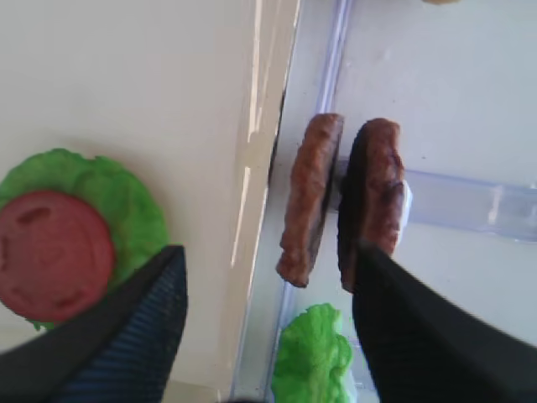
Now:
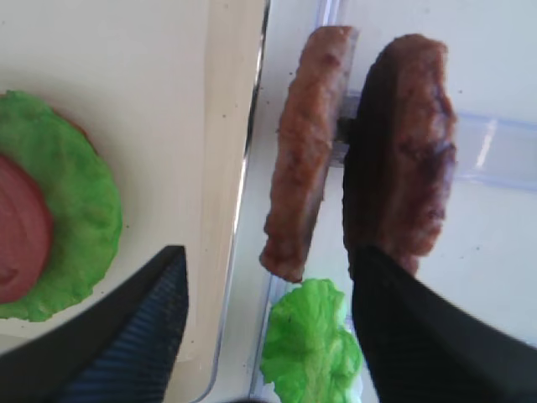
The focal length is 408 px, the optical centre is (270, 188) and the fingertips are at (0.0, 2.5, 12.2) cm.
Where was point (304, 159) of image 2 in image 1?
[307, 193]
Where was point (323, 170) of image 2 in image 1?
[320, 201]
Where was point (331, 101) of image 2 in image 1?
[324, 158]
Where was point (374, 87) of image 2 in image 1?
[356, 152]
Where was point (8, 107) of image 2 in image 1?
[94, 167]
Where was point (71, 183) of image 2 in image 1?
[132, 223]
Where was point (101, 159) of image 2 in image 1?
[158, 206]
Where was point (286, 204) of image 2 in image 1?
[296, 222]
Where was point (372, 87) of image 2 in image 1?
[355, 152]
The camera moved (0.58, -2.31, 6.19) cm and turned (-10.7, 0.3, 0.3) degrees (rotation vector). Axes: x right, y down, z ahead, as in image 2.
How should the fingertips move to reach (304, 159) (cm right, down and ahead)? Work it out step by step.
Same point in image 1: (307, 193)
Lens distortion: small
Without the rotation = (307, 193) rotated by (10.7, -0.3, -0.3) degrees = (305, 116)
Parallax in y = 116 - 159 = -43 px
Pixels from centre = 116 - 188 = -72 px
Depth = (focal length * move down - pixels from centre * move ahead) / parallax = (408 * (-2.31) - (-72) * 6.19) / (-43) = (-942.48 - (-445.68)) / (-43) = -496.8 / (-43) = 11.6 cm
Right of the camera = (x - centre x) * depth / focal length = (304 - 270) * 11.6 / 408 = 1.0 cm
Down from the camera = (y - centre y) * depth / focal length = (159 - 188) * 11.6 / 408 = -0.8 cm
From the fingertips = (right, down, depth) - fingertips = (1.0, -0.8, 11.6) - (0.0, 2.5, 12.2) = (1.0, -3.3, -0.6) cm
Would closing now pinch that exact spot? no
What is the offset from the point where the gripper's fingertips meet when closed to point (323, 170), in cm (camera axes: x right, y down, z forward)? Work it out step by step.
Same point in image 1: (320, 201)
Lens distortion: small
Without the rotation = (320, 201) rotated by (10.7, -0.3, -0.3) degrees = (318, 124)
Parallax in y = 124 - 170 = -46 px
Pixels from centre = 124 - 188 = -64 px
Depth = (focal length * move down - pixels from centre * move ahead) / parallax = (408 * (-2.31) - (-64) * 6.19) / (-46) = (-942.48 - (-396.16)) / (-46) = -546.32 / (-46) = 11.9 cm
Right of the camera = (x - centre x) * depth / focal length = (323 - 270) * 11.9 / 408 = 1.5 cm
Down from the camera = (y - centre y) * depth / focal length = (170 - 188) * 11.9 / 408 = -0.5 cm
From the fingertips = (right, down, depth) - fingertips = (1.5, -0.5, 11.9) - (0.0, 2.5, 12.2) = (1.5, -3.0, -0.3) cm
Would closing now pinch that exact spot? no
